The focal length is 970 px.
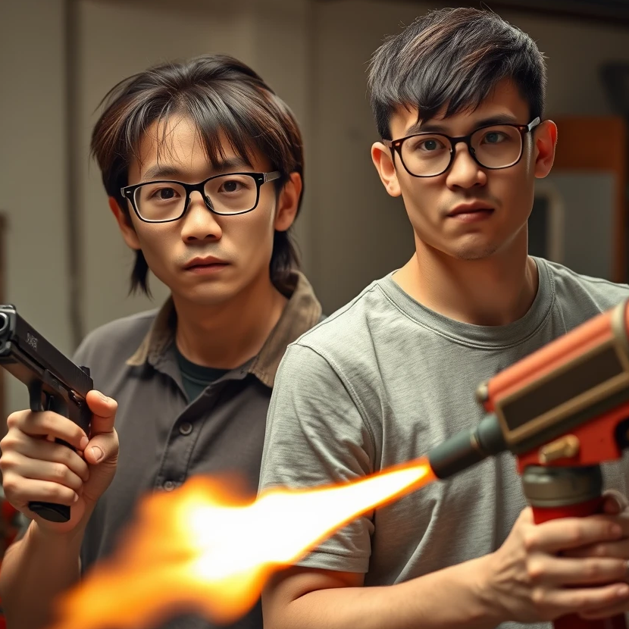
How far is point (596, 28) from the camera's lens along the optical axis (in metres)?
5.76

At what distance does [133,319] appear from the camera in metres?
1.85

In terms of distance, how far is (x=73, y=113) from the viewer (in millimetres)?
4128

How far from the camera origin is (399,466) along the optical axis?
120 cm

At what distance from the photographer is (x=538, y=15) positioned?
544 centimetres

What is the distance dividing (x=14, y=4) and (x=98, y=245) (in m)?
1.03

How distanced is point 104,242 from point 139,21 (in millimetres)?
960

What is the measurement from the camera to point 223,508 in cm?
152

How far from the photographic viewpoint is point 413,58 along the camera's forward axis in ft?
4.17

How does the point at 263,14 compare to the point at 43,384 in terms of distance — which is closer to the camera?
the point at 43,384

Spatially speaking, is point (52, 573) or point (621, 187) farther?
point (621, 187)

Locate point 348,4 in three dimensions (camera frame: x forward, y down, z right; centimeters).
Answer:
(490, -157, 18)

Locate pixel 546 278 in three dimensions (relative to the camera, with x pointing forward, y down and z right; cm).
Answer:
(134, -5, 32)

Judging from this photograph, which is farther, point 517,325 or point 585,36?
point 585,36

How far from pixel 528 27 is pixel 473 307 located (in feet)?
15.0

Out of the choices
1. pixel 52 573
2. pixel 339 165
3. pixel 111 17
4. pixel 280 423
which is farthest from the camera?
pixel 339 165

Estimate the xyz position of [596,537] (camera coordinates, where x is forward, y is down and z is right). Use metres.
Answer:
(0.90, 0.21, 0.26)

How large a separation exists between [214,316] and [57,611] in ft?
1.74

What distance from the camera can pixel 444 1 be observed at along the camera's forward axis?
5.03 meters

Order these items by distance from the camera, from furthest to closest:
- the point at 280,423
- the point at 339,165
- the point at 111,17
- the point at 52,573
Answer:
the point at 339,165 → the point at 111,17 → the point at 52,573 → the point at 280,423

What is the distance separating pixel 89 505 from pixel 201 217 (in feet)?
1.55

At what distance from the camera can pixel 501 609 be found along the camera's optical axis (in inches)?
37.7

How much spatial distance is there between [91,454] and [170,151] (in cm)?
49
